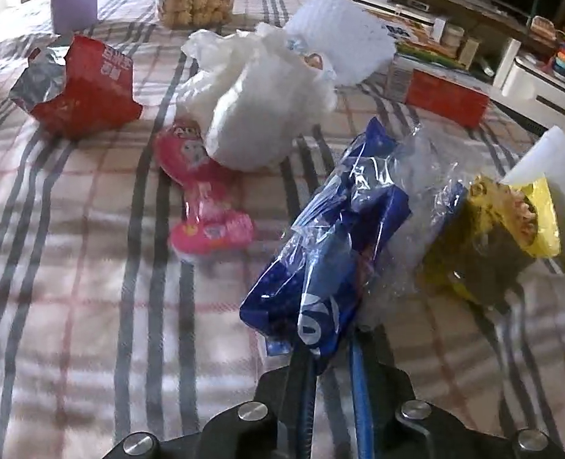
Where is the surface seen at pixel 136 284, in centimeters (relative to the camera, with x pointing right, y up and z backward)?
(-6.2, -2.2, -15.2)

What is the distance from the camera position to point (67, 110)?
17.7 cm

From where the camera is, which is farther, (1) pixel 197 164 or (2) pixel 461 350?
(1) pixel 197 164

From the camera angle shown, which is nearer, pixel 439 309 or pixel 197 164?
pixel 439 309

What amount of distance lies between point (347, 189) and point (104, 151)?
0.491 ft

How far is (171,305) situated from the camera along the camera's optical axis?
0.148 metres

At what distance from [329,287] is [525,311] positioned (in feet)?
0.381

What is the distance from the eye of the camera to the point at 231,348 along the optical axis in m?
0.139

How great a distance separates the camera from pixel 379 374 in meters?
0.089

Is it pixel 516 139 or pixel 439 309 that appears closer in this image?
pixel 439 309

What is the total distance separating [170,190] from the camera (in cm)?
18.3

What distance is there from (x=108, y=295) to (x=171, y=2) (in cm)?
34.1

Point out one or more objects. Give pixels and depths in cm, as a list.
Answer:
- yellow wrapper [505,227]: 13.0 cm
- crumpled white bag [261,99]: 16.8 cm
- pink wrapper [202,203]: 16.5 cm
- red box [441,93]: 26.5 cm
- red wrapper [83,87]: 17.4 cm
- foam sheet [346,32]: 25.3 cm

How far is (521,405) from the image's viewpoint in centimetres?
12.6

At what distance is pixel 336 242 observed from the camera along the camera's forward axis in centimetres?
11.1

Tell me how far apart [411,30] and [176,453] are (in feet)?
1.556

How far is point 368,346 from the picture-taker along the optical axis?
10.3 cm

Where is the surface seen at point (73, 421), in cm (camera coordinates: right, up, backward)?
(-7.9, -6.8, -11.0)
